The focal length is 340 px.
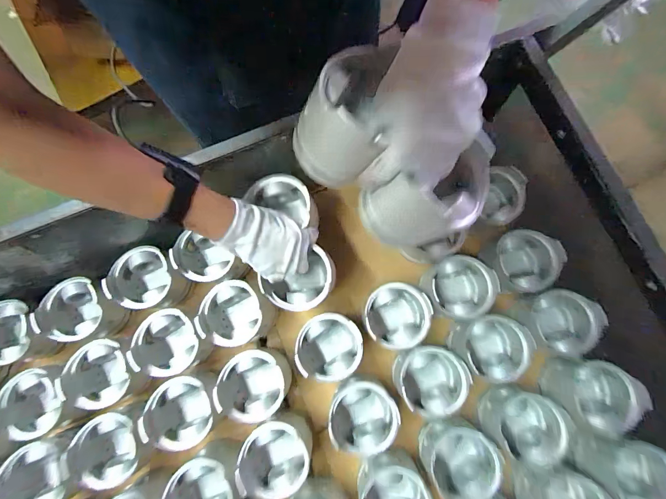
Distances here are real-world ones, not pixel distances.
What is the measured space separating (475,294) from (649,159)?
159.5 centimetres

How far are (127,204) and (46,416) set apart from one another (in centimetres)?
47.2

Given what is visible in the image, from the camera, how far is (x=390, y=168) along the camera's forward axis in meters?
0.318

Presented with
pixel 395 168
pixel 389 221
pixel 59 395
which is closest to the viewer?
pixel 395 168

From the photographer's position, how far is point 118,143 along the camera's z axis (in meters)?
0.311

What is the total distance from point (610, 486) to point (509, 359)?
20.8 cm

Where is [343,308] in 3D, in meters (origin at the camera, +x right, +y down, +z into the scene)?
(0.020, 0.116, 0.661)

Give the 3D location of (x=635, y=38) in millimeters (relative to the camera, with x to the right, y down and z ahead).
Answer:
(1382, -964, 1547)

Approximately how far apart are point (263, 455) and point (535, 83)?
2.295ft

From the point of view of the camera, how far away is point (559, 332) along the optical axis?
59.1cm

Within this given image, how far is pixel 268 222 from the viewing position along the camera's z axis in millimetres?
444

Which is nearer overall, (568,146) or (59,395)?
(568,146)

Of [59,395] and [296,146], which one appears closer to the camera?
[296,146]

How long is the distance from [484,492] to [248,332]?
0.431 m

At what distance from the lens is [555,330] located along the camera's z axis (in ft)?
1.962

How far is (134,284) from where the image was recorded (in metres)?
0.611

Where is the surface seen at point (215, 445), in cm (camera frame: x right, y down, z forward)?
(-19.0, 31.7, 54.6)

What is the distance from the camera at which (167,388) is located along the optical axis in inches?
21.26

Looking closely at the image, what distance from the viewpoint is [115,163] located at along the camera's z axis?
31.2 centimetres

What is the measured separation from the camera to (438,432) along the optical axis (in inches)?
21.02

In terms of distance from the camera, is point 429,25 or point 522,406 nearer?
point 429,25

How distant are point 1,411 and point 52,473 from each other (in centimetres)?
13.5

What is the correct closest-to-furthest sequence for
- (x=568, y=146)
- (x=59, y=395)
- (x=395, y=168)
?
(x=395, y=168), (x=568, y=146), (x=59, y=395)
